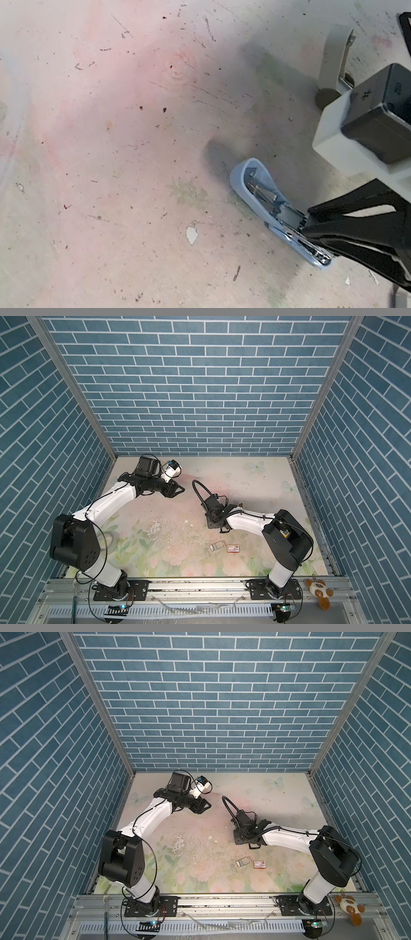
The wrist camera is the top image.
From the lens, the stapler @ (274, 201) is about 0.33 m away.
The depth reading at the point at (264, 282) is 0.31 m.
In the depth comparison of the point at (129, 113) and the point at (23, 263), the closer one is the point at (23, 263).
